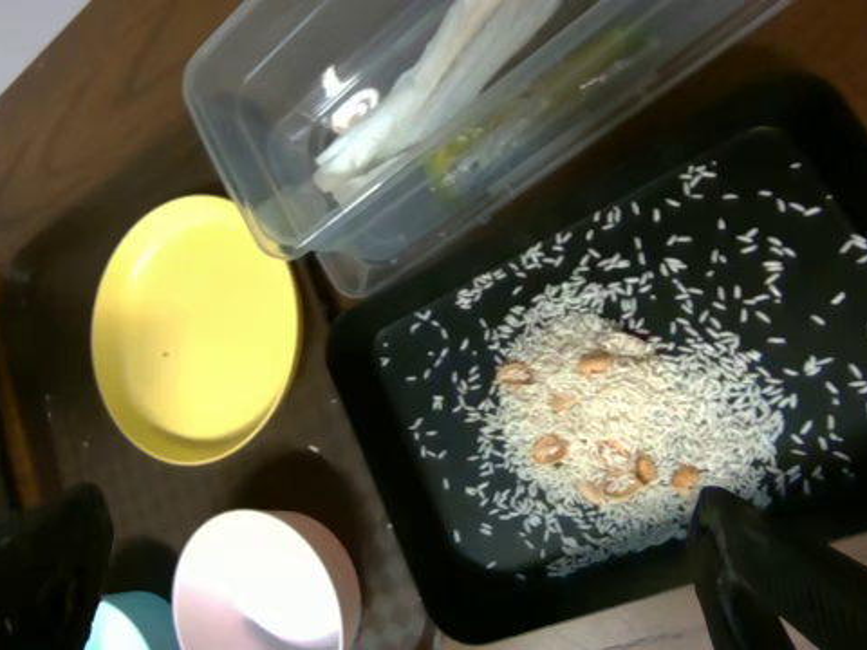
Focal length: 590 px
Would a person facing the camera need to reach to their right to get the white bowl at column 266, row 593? Yes.
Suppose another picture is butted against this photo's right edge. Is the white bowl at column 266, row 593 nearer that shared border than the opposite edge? No.
